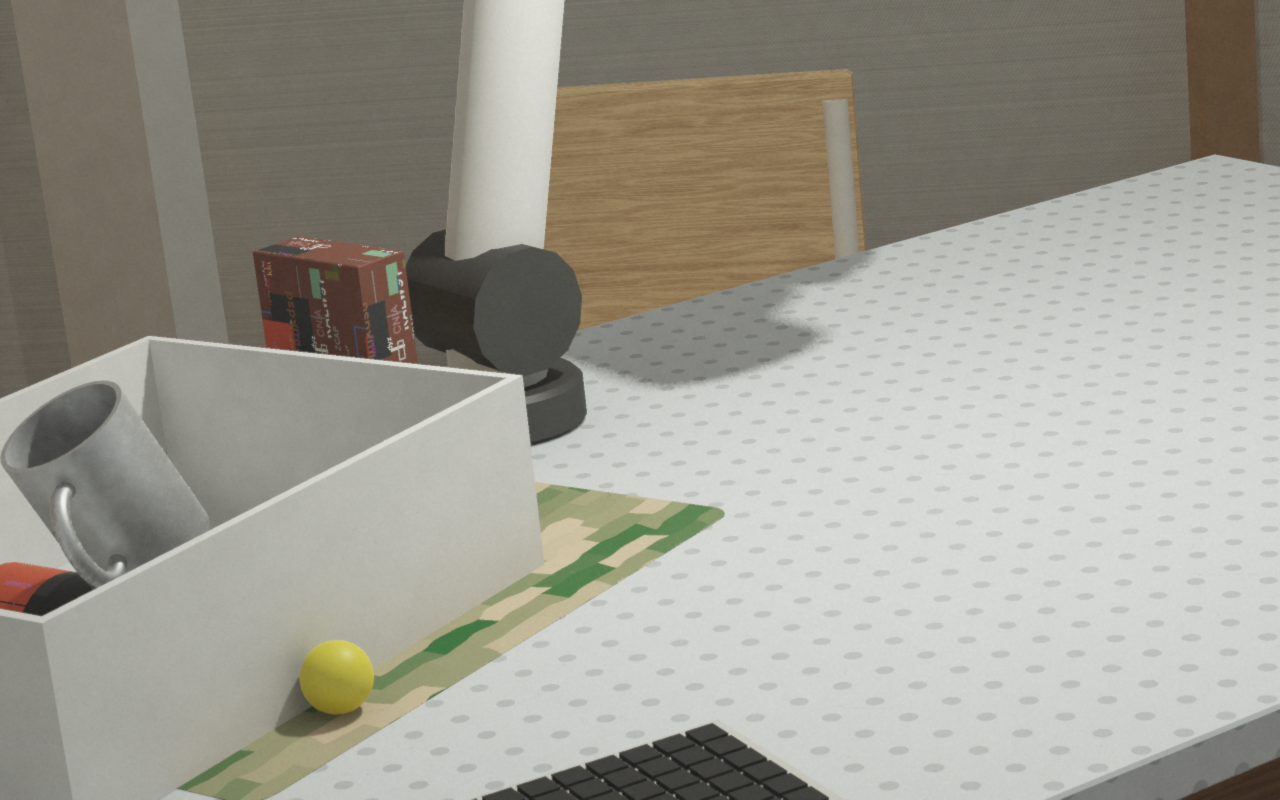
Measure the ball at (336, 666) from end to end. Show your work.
Real size ≈ 3.9 cm
Edges: (336, 640), (336, 713)
Size in pixels = 713 - 640 = 73 px
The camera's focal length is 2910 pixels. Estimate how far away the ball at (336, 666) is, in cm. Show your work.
Distance = focal length * real size / size in pixels = 2910 * 3.9 / 73 = 155.5 cm
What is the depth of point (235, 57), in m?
4.905
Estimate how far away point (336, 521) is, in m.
1.586
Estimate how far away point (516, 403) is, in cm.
171.5
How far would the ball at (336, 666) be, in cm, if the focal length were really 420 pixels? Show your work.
Distance = focal length * real size / size in pixels = 420 * 3.9 / 73 = 22.4 cm
